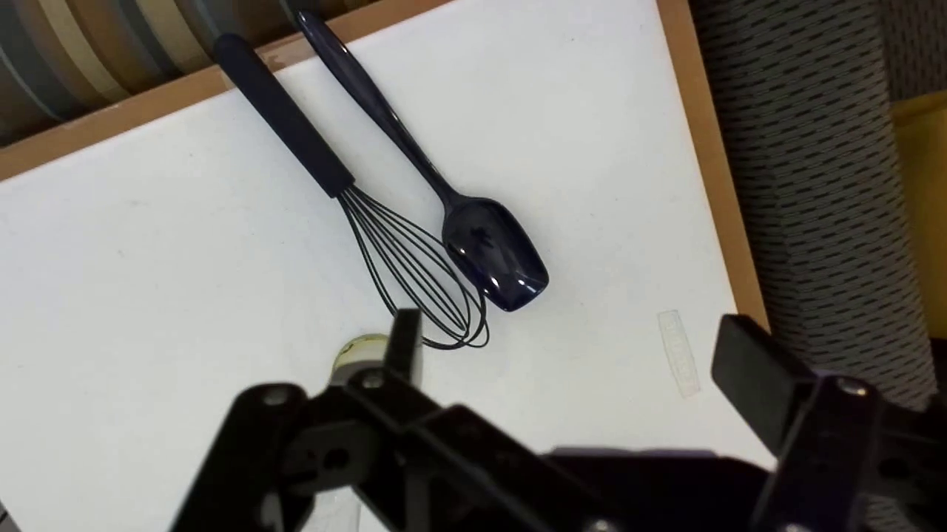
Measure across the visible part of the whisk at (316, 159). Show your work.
Actual size ≈ 27.7 cm
Edges: (217, 40), (473, 347)
Apparent size = √((473 − 217)² + (347 − 40)²) = 400 px
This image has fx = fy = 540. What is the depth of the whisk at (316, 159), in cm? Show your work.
Depth = focal length × actual size ÷ apparent size = 540 × 27.7 ÷ 400 = 37.4 cm
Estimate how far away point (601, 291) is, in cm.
41.5
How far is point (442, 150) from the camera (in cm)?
38.6
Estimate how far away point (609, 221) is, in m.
0.402
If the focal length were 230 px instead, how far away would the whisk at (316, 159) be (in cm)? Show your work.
Depth = focal length × actual size ÷ apparent size = 230 × 27.7 ÷ 400 = 15.9 cm
